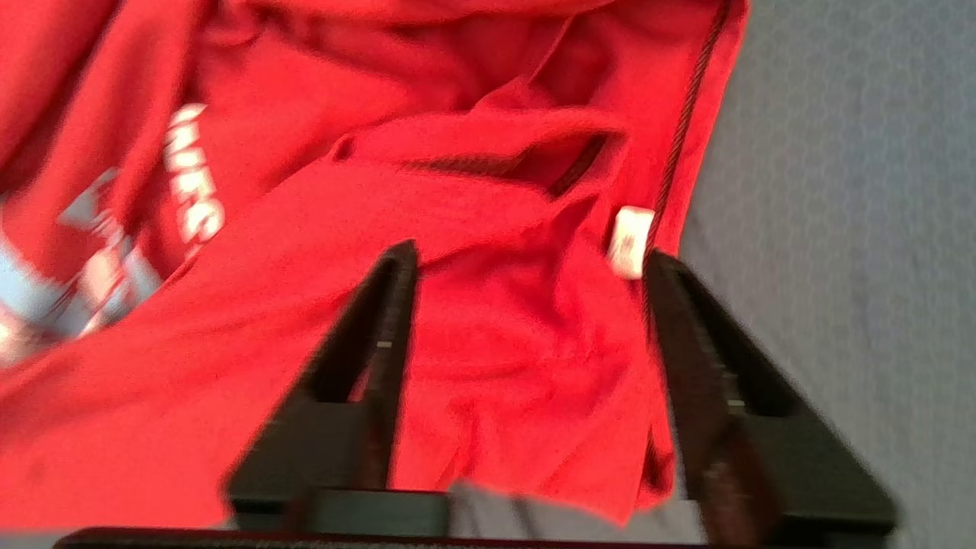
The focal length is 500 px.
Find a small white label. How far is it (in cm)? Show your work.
Location: (631, 240)
Edges: (621, 276), (636, 207)
Span in the image = sqrt((636 - 621)^2 + (276 - 207)^2) = 71 px
Actual span ≈ 2.8 cm
Distance from the camera = focal length * actual span / span in the image = 500 * 2.8 / 71 = 19.7 cm
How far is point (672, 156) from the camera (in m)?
0.185
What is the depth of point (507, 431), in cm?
20.2
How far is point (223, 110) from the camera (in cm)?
17.9
